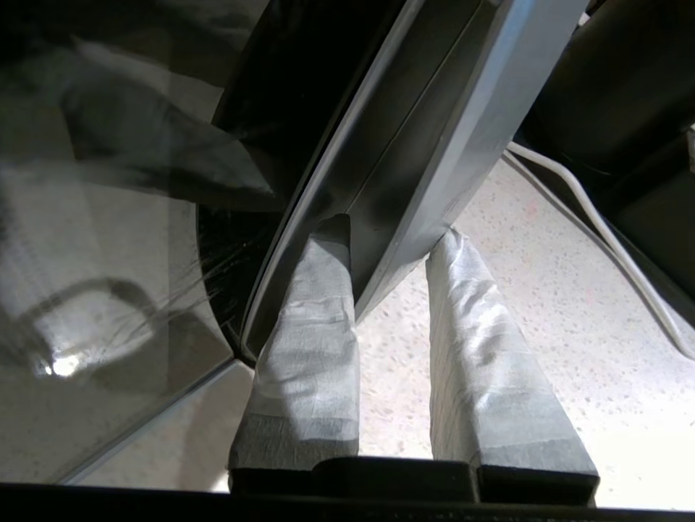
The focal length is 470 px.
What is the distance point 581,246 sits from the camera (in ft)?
1.348

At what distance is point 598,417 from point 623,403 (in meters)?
0.034

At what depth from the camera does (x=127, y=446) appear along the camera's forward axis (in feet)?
0.734

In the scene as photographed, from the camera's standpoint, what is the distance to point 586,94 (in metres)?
0.388

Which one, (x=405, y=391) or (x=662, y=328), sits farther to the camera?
(x=662, y=328)

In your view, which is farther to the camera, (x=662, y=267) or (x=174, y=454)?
(x=662, y=267)

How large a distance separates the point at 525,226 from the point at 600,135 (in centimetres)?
10.4

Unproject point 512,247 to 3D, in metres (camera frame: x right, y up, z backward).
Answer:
(0.136, 0.011, -0.382)

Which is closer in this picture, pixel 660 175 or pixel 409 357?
pixel 409 357

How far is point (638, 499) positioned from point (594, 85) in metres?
0.319

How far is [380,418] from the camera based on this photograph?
11.04 inches

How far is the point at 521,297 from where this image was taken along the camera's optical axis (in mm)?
365

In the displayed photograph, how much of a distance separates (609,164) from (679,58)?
101mm

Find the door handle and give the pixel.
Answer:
(414, 137)

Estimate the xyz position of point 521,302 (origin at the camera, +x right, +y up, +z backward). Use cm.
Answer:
(13.6, -3.2, -36.3)

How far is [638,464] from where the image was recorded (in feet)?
1.131

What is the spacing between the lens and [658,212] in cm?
40.4

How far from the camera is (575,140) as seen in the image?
0.416 metres
